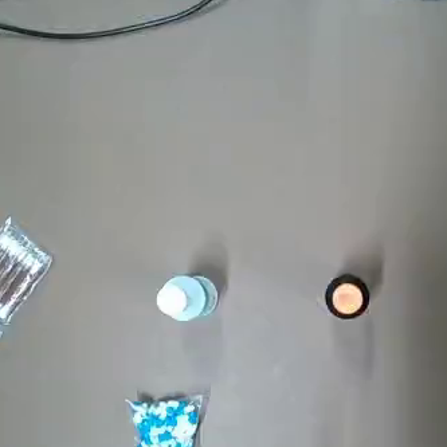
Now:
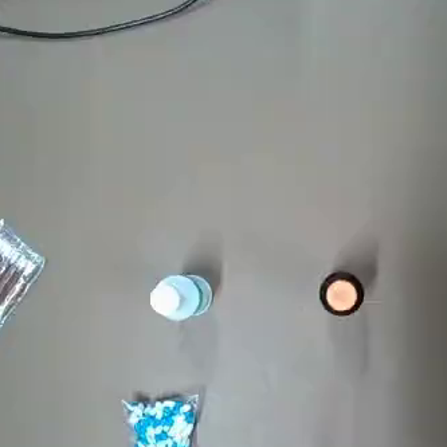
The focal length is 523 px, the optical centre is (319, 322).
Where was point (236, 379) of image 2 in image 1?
[240, 380]
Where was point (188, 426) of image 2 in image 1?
[192, 426]
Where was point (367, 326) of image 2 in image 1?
[371, 329]
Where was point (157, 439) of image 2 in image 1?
[161, 439]
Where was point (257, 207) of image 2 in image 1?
[263, 209]
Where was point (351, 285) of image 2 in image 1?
[356, 288]
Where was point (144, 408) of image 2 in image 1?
[148, 408]
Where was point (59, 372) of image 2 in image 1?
[64, 371]
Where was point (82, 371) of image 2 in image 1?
[86, 370]
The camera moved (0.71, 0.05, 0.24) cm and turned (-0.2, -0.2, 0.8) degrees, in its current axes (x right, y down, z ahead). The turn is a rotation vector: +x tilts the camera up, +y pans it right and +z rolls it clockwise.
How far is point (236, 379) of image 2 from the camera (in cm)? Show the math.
Match in image 1: (240, 380)
Lens distortion: small
Without the rotation = (240, 380) rotated by (0.2, 0.2, -0.8) degrees = (243, 379)
Parallax in x = 243 - 236 = 7 px, too small to triangulate
Estimated depth ≈ 60.2 cm
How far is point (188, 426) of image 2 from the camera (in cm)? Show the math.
Match in image 1: (192, 426)
Lens distortion: small
Without the rotation = (192, 426) rotated by (0.2, 0.2, -0.8) degrees = (195, 426)
Parallax in x = 195 - 188 = 7 px, too small to triangulate
Estimated depth ≈ 60.1 cm
